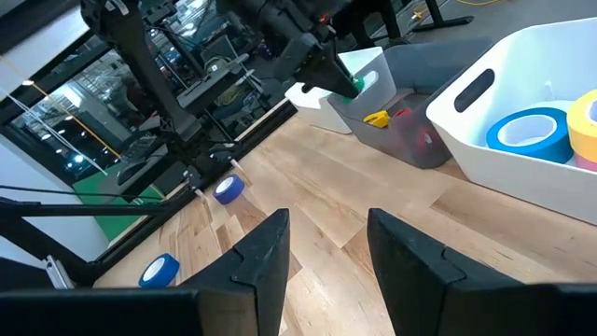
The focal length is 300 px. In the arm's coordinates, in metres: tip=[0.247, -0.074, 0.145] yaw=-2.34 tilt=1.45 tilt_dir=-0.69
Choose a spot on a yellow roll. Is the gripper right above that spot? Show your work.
Yellow roll: pixel (581, 118)
Going straight down, the gripper lands: below the picture
Error right in the picture ≈ 0.149 m
Error up in the picture ≈ 0.109 m
Picture right, in the arm's axes = (cos(yaw), sin(yaw)) = (cos(-2.34), sin(-2.34)) = (-0.696, -0.718)
Picture up, in the arm's axes = (-sin(yaw), cos(yaw)) = (0.718, -0.696)
Move = error right × picture right + error up × picture up = 0.149 × (-0.696, -0.718) + 0.109 × (0.718, -0.696) = (-0.025, -0.183) m
Target = tip + move = (0.247, -0.074) + (-0.025, -0.183) = (0.222, -0.257) m
Distance to move = √((-0.025)² + (-0.183)²) = 0.185 m
Lined up (within 0.02 m)? 0.185 ≥ 0.02, so no
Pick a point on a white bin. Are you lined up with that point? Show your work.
White bin: pixel (539, 61)
Going straight down, the gripper lands: below the picture
Error right in the picture ≈ 0.188 m
Error up in the picture ≈ 0.210 m
Picture right, in the arm's axes = (cos(yaw), sin(yaw)) = (cos(-2.34), sin(-2.34)) = (-0.696, -0.718)
Picture up, in the arm's axes = (-sin(yaw), cos(yaw)) = (0.718, -0.696)
Move = error right × picture right + error up × picture up = 0.188 × (-0.696, -0.718) + 0.210 × (0.718, -0.696) = (0.020, -0.281) m
Target = tip + move = (0.247, -0.074) + (0.020, -0.281) = (0.267, -0.355) m
Distance to move = √(0.020² + (-0.281)²) = 0.282 m
Lined up (within 0.02 m)? 0.282 ≥ 0.02, so no
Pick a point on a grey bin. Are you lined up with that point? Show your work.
Grey bin: pixel (425, 65)
Going straight down, the gripper lands: below the picture
Error right in the picture ≈ 0.129 m
Error up in the picture ≈ 0.354 m
Picture right, in the arm's axes = (cos(yaw), sin(yaw)) = (cos(-2.34), sin(-2.34)) = (-0.696, -0.718)
Picture up, in the arm's axes = (-sin(yaw), cos(yaw)) = (0.718, -0.696)
Move = error right × picture right + error up × picture up = 0.129 × (-0.696, -0.718) + 0.354 × (0.718, -0.696) = (0.164, -0.339) m
Target = tip + move = (0.247, -0.074) + (0.164, -0.339) = (0.411, -0.413) m
Distance to move = √(0.164² + (-0.339)²) = 0.377 m
Lined up (within 0.02 m)? 0.377 ≥ 0.02, so no
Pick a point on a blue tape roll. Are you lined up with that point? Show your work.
Blue tape roll: pixel (529, 134)
Going straight down, the gripper lands: below the picture
Error right in the picture ≈ 0.138 m
Error up in the picture ≈ 0.158 m
Picture right, in the arm's axes = (cos(yaw), sin(yaw)) = (cos(-2.34), sin(-2.34)) = (-0.696, -0.718)
Picture up, in the arm's axes = (-sin(yaw), cos(yaw)) = (0.718, -0.696)
Move = error right × picture right + error up × picture up = 0.138 × (-0.696, -0.718) + 0.158 × (0.718, -0.696) = (0.017, -0.209) m
Target = tip + move = (0.247, -0.074) + (0.017, -0.209) = (0.264, -0.283) m
Distance to move = √(0.017² + (-0.209)²) = 0.210 m
Lined up (within 0.02 m)? 0.210 ≥ 0.02, so no
